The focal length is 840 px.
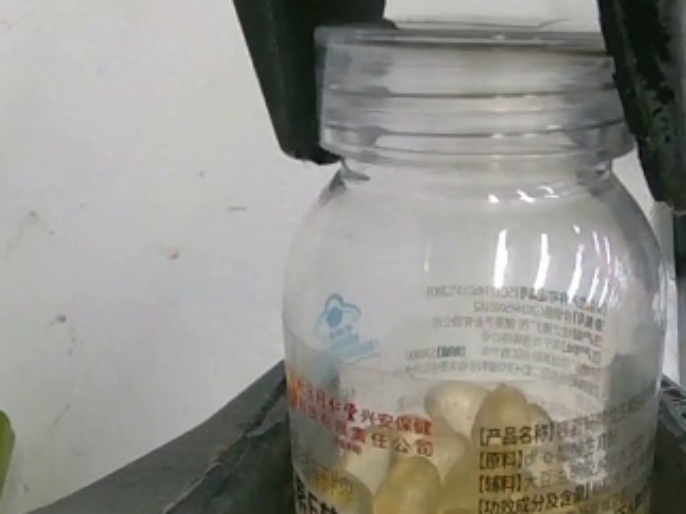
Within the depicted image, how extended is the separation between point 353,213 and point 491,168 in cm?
1.7

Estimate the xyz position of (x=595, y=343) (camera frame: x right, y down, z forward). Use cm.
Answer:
(2.9, 1.0, 9.2)

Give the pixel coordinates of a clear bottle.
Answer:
[470,400]

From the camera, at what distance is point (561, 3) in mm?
401

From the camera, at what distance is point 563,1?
0.402 metres

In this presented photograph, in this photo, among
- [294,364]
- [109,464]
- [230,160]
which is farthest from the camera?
[230,160]

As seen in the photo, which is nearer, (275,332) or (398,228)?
(398,228)

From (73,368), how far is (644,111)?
0.241m

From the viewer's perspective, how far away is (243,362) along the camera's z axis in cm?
29.4

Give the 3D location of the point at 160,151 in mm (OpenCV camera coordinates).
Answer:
(-68, -40, 334)

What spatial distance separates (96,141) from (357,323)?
262mm

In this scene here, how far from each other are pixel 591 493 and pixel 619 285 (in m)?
0.025

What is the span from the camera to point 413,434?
9.2 cm

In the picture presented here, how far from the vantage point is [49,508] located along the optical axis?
0.284ft

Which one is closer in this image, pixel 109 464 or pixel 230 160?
pixel 109 464

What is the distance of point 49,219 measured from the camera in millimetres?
315

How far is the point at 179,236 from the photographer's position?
31.6cm

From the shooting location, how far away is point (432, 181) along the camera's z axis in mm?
90
